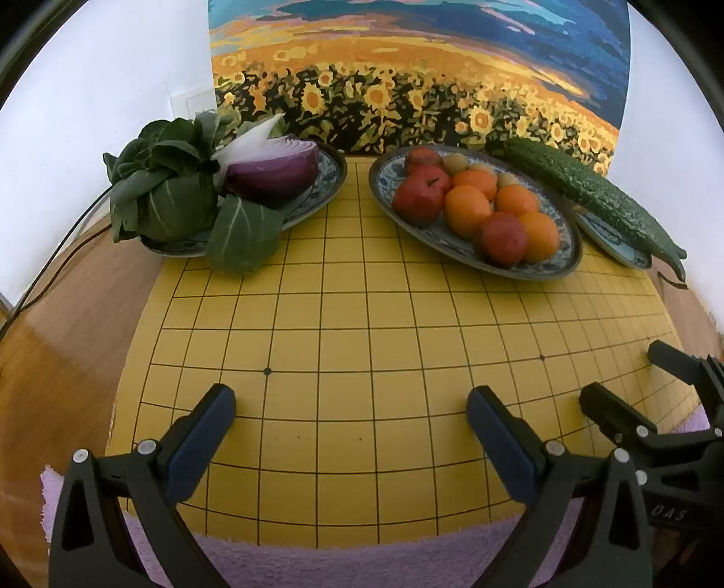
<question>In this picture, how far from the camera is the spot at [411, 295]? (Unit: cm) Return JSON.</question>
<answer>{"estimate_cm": 14.7}</answer>
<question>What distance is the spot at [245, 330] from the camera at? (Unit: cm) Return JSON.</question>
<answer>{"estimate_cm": 13.4}</answer>
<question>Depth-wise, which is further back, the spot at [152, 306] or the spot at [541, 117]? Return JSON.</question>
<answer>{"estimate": "spot at [541, 117]"}</answer>
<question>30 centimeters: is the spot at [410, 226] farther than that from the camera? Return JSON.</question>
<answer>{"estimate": false}</answer>
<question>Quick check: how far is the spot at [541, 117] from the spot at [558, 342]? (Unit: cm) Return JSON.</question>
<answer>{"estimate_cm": 25.7}</answer>
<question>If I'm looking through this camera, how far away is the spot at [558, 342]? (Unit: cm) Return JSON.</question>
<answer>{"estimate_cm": 12.8}</answer>
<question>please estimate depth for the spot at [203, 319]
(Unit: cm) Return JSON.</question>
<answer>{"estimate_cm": 13.7}</answer>
